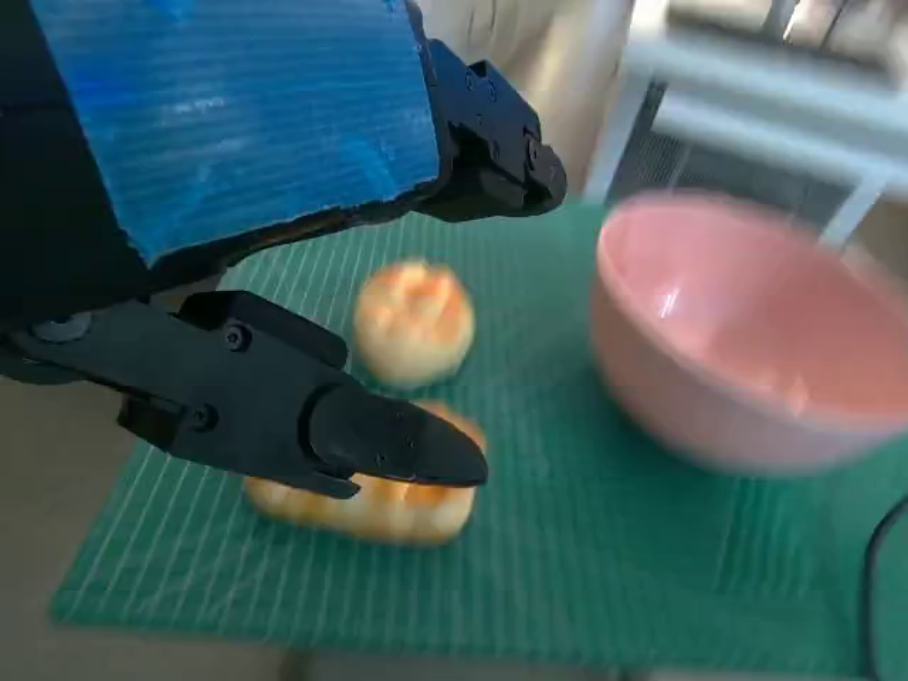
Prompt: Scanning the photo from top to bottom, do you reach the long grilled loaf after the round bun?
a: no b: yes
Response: b: yes

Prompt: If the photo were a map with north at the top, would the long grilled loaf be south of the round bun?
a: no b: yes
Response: b: yes

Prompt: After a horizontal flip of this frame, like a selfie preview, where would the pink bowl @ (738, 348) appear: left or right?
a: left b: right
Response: a: left

